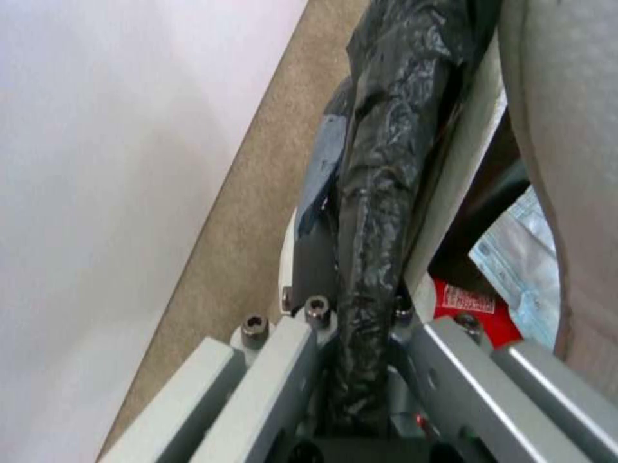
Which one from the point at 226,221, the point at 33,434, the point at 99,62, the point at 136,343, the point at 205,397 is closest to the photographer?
the point at 205,397

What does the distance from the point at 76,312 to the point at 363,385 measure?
314 millimetres

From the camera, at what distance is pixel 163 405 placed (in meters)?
0.070

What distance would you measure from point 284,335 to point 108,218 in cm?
28.5

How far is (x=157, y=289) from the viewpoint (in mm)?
423

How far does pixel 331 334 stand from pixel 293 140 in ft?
1.643

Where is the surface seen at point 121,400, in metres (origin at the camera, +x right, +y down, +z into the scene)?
(-0.247, 0.168, 0.414)

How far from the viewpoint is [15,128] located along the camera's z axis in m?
0.217

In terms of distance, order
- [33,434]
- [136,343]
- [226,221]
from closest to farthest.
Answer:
[33,434], [136,343], [226,221]

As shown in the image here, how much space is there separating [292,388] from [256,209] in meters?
0.456

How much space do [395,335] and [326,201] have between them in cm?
5.3

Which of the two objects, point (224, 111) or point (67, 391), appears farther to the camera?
point (224, 111)

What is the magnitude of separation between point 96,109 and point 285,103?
15.15 inches

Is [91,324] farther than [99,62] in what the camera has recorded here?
Yes

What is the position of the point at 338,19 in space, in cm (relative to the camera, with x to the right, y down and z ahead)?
(6.6, -34.8, 69.3)

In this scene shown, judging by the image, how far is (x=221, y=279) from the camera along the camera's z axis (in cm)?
48.3

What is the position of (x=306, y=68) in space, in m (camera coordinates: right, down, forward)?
(-0.006, -0.245, 0.636)

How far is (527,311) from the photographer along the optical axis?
0.686ft

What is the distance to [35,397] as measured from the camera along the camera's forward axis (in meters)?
0.284

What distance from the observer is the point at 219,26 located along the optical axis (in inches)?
15.52

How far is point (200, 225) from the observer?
49.3cm

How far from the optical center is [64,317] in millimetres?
287

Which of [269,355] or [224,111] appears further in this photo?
[224,111]
